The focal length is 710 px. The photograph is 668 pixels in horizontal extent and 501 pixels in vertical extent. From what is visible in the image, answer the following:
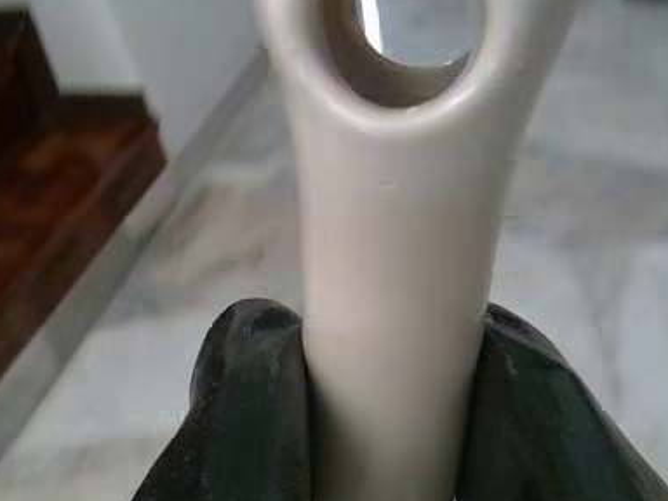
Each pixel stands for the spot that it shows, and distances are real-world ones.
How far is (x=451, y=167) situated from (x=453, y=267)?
11 mm

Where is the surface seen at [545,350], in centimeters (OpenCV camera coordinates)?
(2.4, 1.1, 8.0)

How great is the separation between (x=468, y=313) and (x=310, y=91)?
0.096 feet

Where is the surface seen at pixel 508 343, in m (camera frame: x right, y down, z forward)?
(0.020, 0.010, 0.079)

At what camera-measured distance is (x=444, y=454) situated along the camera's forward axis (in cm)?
8.3

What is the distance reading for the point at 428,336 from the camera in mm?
74

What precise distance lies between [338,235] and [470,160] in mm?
15

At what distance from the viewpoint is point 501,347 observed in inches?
3.09

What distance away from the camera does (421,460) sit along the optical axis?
0.082 m

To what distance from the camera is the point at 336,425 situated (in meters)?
0.079

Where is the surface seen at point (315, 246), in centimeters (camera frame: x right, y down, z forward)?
(-0.2, 0.0, 7.7)

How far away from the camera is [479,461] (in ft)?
0.260

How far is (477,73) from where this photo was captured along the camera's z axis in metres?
0.062

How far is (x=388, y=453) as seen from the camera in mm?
80

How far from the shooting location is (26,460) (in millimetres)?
1028
